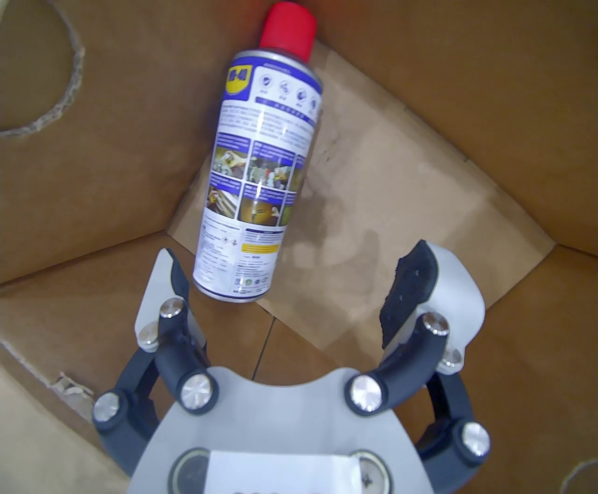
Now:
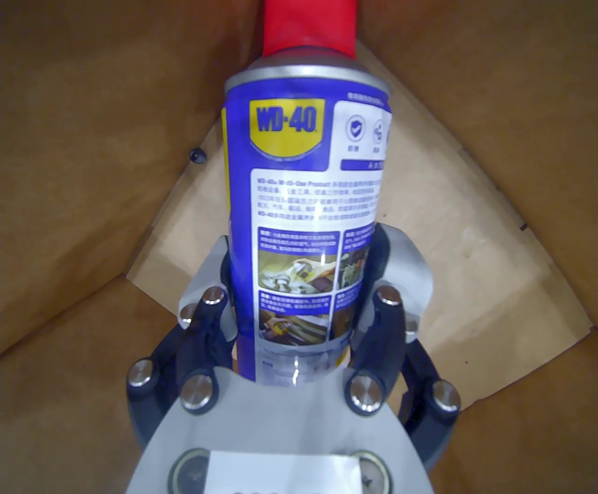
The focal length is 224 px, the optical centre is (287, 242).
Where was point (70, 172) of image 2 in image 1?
[163, 111]
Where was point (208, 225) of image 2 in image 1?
hidden
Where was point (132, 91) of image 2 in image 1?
[199, 68]
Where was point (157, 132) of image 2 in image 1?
[205, 100]
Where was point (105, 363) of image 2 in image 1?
hidden
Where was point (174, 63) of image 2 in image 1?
[219, 56]
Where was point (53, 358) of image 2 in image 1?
[119, 266]
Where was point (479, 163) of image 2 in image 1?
[418, 114]
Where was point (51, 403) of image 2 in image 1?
[119, 292]
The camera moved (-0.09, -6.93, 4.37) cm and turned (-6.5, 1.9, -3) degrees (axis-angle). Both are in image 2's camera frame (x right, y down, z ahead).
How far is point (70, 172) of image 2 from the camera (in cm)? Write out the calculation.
Match in image 1: (163, 111)
Lens distortion: too large to triangulate
Estimated depth ≈ 6.9 cm
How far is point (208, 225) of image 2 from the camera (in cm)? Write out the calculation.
Match in image 1: hidden, so can't triangulate
Estimated depth ≈ 15.0 cm
